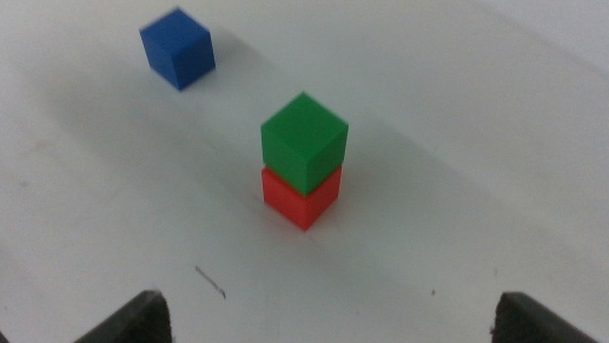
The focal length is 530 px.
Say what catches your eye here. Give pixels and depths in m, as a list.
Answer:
- green cube (305, 142): 0.410 m

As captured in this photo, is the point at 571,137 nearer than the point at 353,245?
No

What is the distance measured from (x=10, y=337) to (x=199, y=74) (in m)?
0.304

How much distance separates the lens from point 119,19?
2.062 feet

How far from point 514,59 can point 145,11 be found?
1.408ft

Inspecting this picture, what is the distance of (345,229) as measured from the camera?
487mm

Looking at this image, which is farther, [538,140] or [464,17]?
[464,17]

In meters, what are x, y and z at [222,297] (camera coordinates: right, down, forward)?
(-0.070, 0.107, 0.449)

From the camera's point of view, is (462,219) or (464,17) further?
(464,17)

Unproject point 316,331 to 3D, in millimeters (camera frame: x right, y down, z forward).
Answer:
(10, 132, 435)

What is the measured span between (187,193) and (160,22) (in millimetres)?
181

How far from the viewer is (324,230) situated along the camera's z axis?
1.594 feet

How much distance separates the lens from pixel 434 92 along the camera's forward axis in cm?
57.6

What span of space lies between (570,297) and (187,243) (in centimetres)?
33.6

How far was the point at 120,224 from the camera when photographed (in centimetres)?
48.5

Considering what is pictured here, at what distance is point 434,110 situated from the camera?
1.848 feet

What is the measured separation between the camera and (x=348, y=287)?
0.457m

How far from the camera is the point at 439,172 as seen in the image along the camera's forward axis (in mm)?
523
